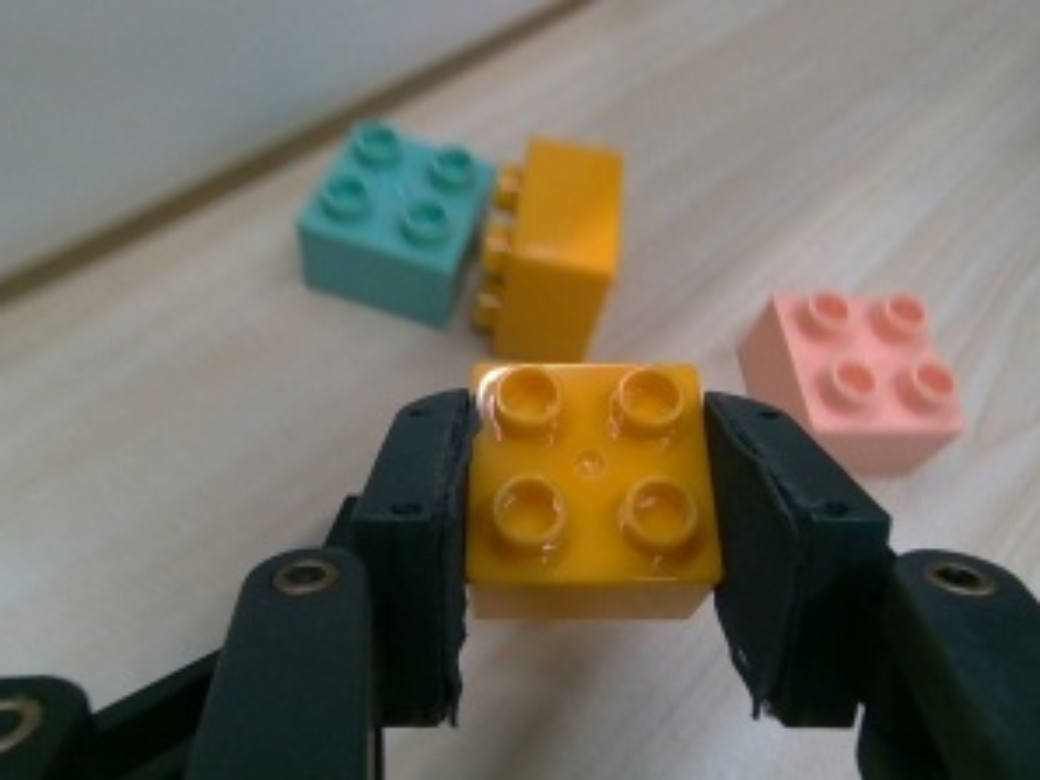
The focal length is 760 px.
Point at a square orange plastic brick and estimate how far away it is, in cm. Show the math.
Pixel: (593, 491)
Edges: (593, 365), (593, 617)
Size in the image = 617 - 365 = 252 px
Real size ≈ 3.0 cm
Depth = focal length · real size / size in the image = 760 · 3.0 / 252 = 9.0 cm
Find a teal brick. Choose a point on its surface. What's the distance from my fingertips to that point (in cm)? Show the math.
Where the fingertips would meet: at (594, 463), depth ≈ 11.2 cm
Teal brick: at (390, 218), depth ≈ 14.5 cm
Forward = object depth - fingertip depth = 14.5 - 11.2 = 3.3 cm
Right of the fingertips ≈ -3.6 cm
Down from the fingertips ≈ -4.5 cm
Straight-line distance = √(forward² + right² + down²) = √(3.3² + (-3.6)² + (-4.5)²) = 6.6 cm
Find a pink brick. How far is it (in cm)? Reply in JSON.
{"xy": [852, 376], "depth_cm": 14.1}
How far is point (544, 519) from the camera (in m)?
0.086
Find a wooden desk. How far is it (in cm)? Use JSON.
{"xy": [47, 487], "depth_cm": 12.8}
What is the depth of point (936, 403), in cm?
13.6
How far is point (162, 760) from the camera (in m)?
0.063
